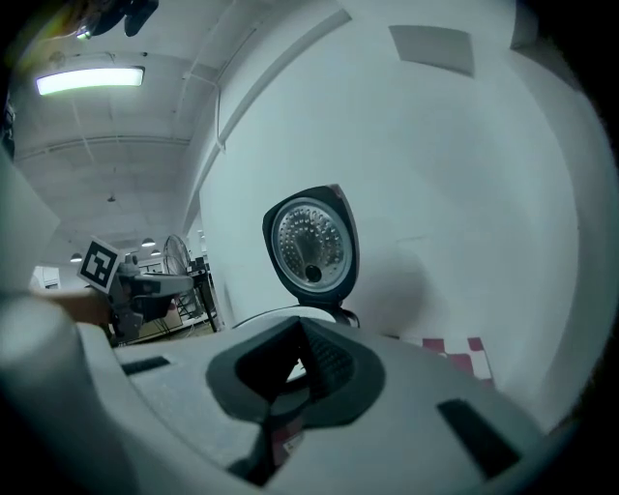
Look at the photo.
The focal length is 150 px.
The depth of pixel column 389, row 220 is 373 mm.
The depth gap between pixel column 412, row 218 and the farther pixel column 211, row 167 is 926 mm.
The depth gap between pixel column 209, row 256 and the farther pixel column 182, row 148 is 328 mm.
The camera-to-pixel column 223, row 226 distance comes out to 1134 mm.
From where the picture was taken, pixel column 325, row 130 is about 448 mm away.
